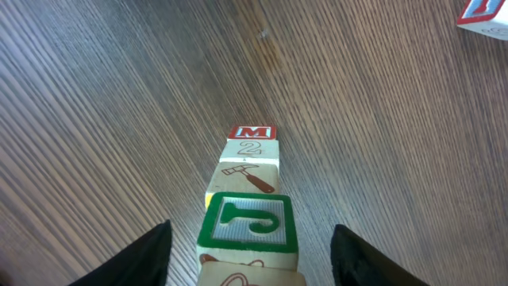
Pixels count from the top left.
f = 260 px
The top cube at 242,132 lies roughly 8.9 cm from the fingertips.
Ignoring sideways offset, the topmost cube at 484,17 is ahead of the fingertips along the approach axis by 7.7 cm.
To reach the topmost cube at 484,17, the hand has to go right.
